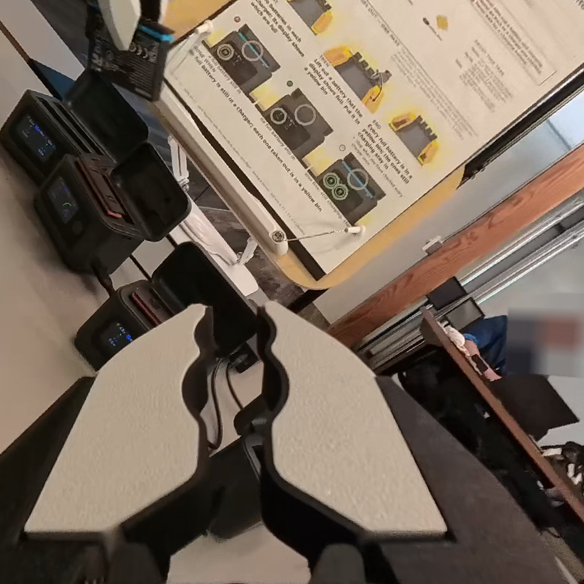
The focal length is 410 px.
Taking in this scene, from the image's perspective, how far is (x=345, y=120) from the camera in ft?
1.51

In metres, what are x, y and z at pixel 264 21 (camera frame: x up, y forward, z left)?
(0.278, 0.459, 0.036)

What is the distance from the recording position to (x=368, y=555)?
6.0cm

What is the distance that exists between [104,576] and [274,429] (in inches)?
1.50

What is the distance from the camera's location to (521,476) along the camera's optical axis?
179.6 cm

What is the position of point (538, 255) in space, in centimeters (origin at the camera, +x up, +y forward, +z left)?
(29.4, 426.3, -225.1)

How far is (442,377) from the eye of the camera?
177.1cm

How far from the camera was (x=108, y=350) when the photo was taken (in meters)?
0.23

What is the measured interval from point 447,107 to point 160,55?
337mm

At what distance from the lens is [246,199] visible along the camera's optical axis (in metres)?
0.41

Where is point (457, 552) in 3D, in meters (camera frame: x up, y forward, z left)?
(-0.039, 0.060, -0.024)

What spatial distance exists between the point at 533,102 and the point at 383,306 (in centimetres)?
226.5

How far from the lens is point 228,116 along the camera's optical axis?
43.5 cm

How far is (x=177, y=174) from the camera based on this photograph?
0.55 m

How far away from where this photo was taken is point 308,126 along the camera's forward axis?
453mm
